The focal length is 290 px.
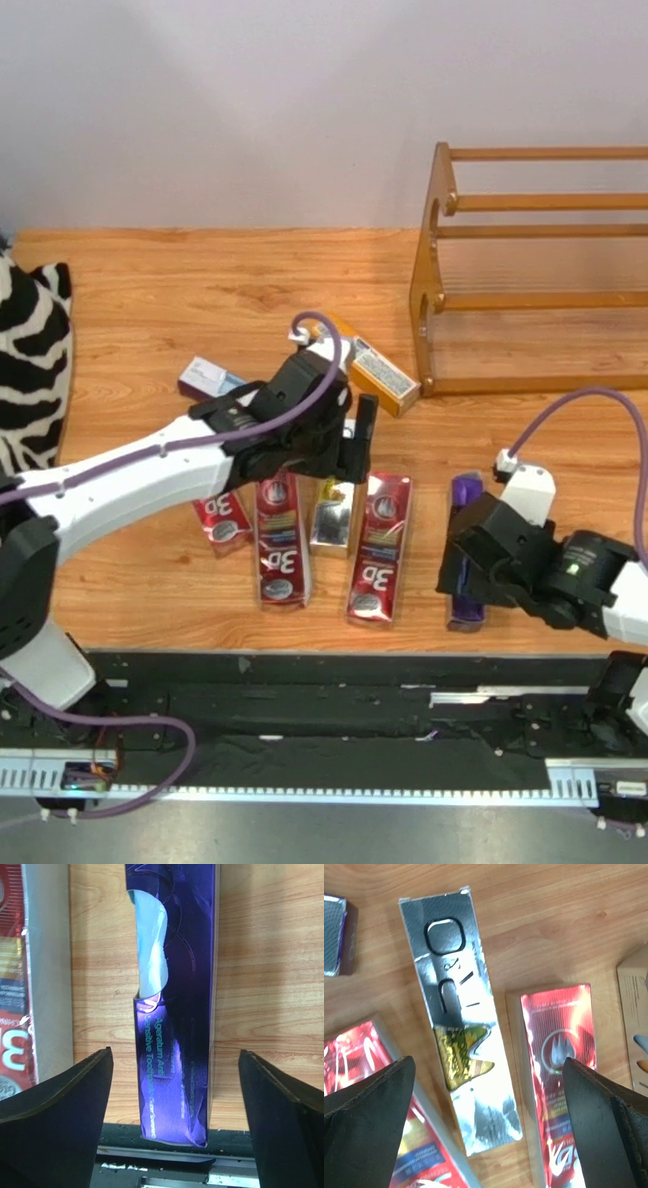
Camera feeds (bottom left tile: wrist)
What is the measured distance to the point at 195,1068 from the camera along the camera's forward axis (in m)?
0.146

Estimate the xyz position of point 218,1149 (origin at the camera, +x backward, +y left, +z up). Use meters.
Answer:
(-0.228, -0.045, -0.098)

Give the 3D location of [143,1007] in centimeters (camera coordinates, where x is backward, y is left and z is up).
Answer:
(-14.2, 0.9, 0.9)

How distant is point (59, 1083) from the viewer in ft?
0.333

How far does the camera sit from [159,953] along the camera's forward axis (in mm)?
132

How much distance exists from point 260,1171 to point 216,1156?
0.121 meters

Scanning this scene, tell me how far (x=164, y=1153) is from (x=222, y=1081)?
89mm

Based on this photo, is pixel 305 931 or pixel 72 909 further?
pixel 72 909

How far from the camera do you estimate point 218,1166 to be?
0.730 feet

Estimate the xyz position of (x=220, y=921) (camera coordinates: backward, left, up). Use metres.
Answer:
(-0.168, -0.034, 0.061)

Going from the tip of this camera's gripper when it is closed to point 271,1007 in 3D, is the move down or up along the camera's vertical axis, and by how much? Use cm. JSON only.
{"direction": "up", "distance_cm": 2.8}

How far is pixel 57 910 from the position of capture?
176 millimetres

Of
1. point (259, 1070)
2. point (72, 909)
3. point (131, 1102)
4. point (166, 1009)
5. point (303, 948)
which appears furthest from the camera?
point (131, 1102)

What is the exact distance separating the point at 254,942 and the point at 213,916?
0.052 m

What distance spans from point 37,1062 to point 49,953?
6.6 cm

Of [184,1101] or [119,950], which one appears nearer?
[184,1101]

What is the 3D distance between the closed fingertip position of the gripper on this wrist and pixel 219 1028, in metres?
0.051

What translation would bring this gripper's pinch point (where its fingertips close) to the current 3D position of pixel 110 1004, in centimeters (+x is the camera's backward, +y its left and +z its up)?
(-5.2, 4.2, 3.2)

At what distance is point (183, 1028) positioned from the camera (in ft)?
0.460

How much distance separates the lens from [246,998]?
17.7 cm

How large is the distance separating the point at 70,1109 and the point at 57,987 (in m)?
0.111

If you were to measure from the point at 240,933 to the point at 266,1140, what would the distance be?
0.375 ft

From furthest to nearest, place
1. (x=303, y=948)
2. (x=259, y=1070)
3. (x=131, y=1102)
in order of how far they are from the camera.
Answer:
(x=131, y=1102) → (x=303, y=948) → (x=259, y=1070)

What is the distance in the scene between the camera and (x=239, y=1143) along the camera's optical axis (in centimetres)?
22.1

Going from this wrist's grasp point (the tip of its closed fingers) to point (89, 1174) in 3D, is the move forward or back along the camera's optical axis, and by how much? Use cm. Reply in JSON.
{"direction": "back", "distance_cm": 3.0}

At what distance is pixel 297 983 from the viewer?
0.167 metres
